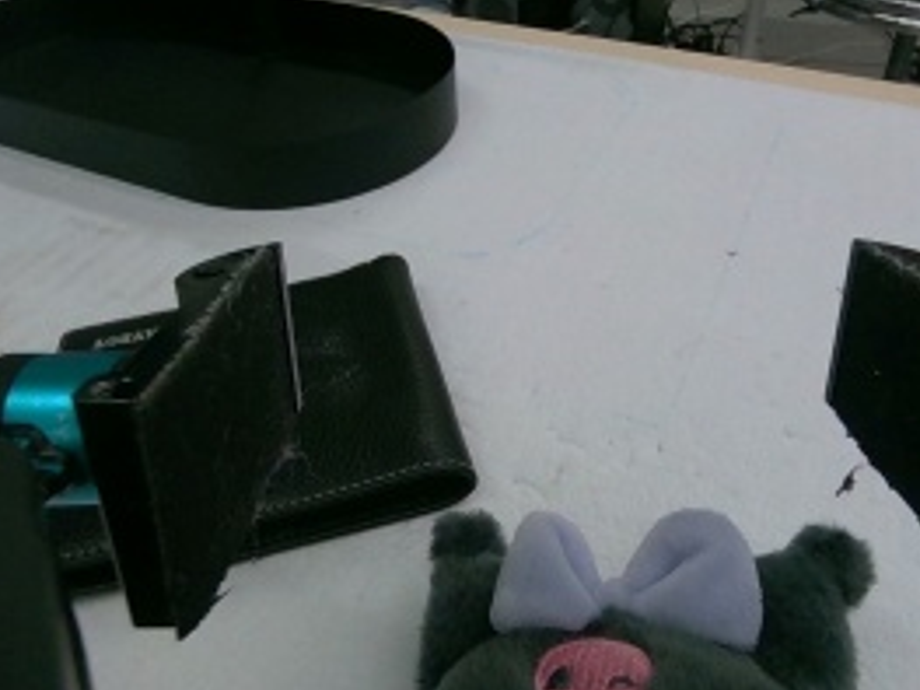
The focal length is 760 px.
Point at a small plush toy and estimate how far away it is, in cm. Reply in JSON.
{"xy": [687, 656], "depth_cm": 12.5}
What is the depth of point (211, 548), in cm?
8.3
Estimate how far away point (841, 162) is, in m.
0.334
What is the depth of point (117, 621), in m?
0.179
